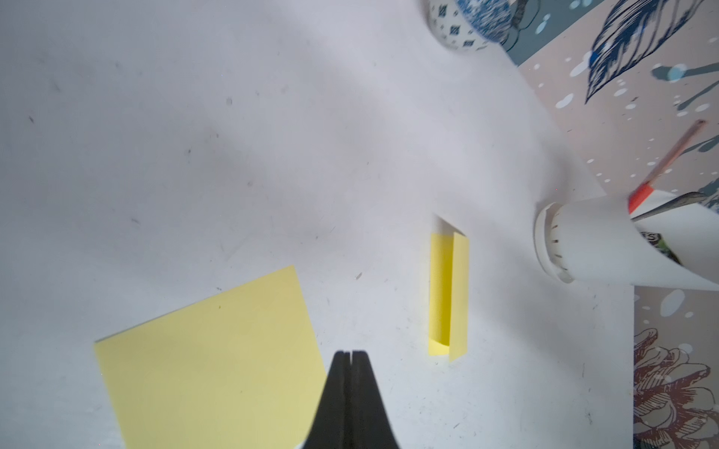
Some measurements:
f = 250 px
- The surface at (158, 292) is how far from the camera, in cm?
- 15.7 centimetres
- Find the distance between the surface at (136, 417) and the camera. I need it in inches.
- 5.7 inches
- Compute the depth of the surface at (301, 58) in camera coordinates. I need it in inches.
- 8.9 inches
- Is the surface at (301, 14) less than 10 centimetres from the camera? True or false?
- false
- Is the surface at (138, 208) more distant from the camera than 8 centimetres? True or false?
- true
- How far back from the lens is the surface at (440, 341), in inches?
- 10.4 inches
